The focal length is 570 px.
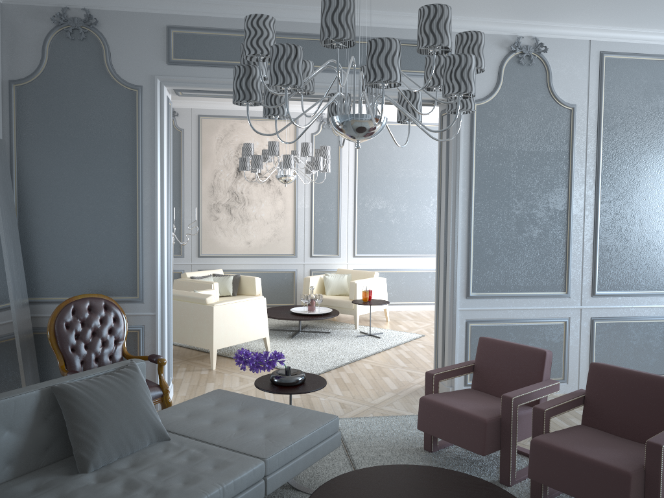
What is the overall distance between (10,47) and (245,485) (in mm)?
3127

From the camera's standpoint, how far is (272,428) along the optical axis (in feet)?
8.69

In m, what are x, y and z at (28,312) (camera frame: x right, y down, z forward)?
(-1.92, 0.46, 3.64)

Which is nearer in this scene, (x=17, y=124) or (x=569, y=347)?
(x=17, y=124)

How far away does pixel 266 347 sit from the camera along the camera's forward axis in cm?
548

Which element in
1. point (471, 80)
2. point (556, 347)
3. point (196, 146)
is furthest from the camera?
point (196, 146)

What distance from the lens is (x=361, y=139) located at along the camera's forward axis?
90.4 inches

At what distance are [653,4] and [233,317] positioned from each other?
3.97m

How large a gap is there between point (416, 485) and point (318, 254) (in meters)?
5.43

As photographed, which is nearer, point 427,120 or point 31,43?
point 31,43

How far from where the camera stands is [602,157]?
433cm

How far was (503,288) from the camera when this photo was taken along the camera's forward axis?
4.26m

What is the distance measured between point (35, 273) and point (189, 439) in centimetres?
192

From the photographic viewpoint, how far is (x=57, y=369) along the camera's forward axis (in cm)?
381

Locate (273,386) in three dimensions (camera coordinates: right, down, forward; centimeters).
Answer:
(-33, 82, 319)

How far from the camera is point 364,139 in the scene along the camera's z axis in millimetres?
2296

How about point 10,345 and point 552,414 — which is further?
point 10,345

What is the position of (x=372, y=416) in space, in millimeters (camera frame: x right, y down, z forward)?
(271, 1190, 3850)

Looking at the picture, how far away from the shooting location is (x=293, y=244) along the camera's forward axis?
25.1 feet

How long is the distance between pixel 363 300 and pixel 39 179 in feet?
11.6

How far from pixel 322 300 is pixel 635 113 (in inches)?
139

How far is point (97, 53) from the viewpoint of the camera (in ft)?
12.3

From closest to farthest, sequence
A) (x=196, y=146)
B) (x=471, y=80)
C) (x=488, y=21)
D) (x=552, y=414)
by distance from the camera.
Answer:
(x=471, y=80) → (x=552, y=414) → (x=488, y=21) → (x=196, y=146)
